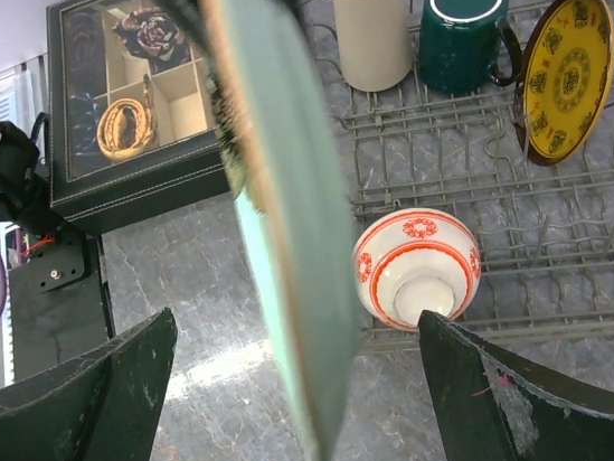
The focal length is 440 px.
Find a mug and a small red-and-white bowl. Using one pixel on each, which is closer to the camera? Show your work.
Mug: at (464, 26), depth ≈ 42.3 cm
Small red-and-white bowl: at (417, 259), depth ≈ 34.3 cm
Depths: 34.3 < 42.3
Closer: small red-and-white bowl
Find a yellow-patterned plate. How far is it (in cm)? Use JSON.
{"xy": [568, 59], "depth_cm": 40.1}
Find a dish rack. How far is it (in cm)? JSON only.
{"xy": [568, 234], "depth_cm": 42.5}
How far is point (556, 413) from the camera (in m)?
0.07
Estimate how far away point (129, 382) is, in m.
0.11
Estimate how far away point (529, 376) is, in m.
0.09
